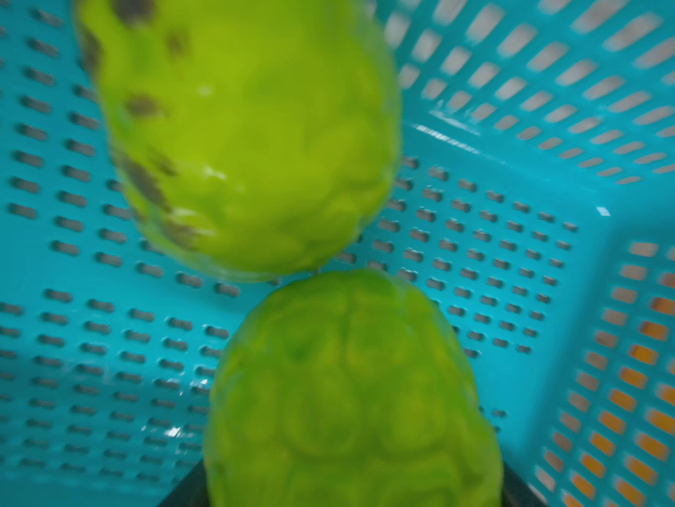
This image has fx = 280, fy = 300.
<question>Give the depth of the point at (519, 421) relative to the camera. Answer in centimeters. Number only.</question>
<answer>14.6</answer>
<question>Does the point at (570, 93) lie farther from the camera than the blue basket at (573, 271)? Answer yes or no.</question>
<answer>No</answer>
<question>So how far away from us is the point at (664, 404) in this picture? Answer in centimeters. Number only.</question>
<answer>10.5</answer>
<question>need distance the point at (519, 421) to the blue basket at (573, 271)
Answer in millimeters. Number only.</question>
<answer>80</answer>
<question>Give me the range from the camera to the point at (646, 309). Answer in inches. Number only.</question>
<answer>4.6</answer>
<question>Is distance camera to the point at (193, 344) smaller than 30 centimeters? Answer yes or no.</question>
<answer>Yes</answer>
